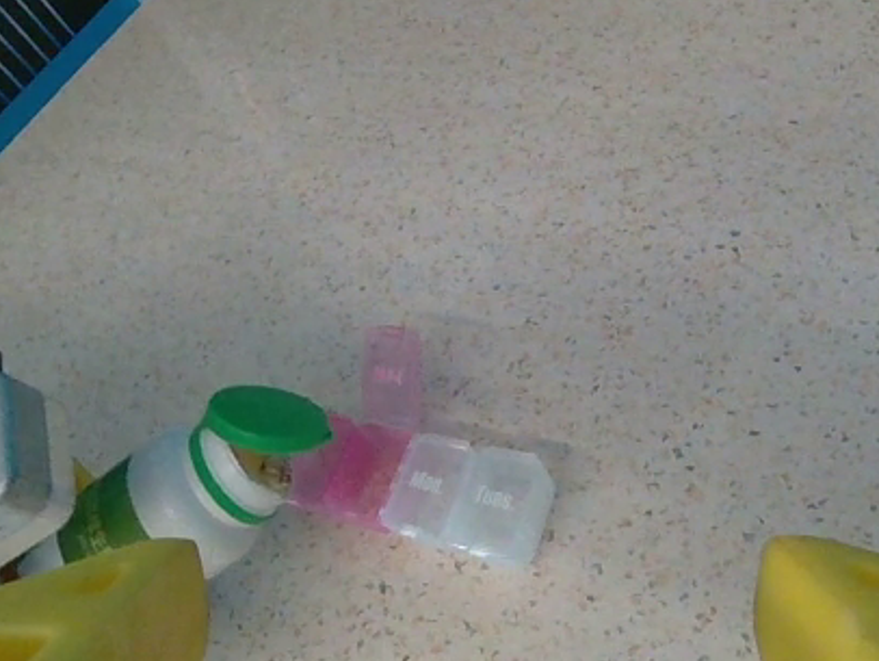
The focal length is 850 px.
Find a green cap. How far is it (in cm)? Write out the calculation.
Location: (273, 421)
Edges: (209, 405), (330, 436)
Size in pixels = sqrt((330 - 209)^2 + (436 - 405)^2) = 125 px
Actual size: about 3.9 cm
Distance = focal length * actual size / size in pixels = 850 * 3.9 / 125 = 26.5 cm
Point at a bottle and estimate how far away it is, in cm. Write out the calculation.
Location: (206, 484)
Edges: (140, 448), (225, 566)
Size in pixels = sqrt((225 - 140)^2 + (566 - 448)^2) = 145 px
Actual size: about 4.7 cm
Distance = focal length * actual size / size in pixels = 850 * 4.7 / 145 = 27.6 cm
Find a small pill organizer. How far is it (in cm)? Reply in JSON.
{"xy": [451, 495], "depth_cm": 31.4}
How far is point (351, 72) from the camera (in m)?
0.57
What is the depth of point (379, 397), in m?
0.35
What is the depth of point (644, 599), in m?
0.29
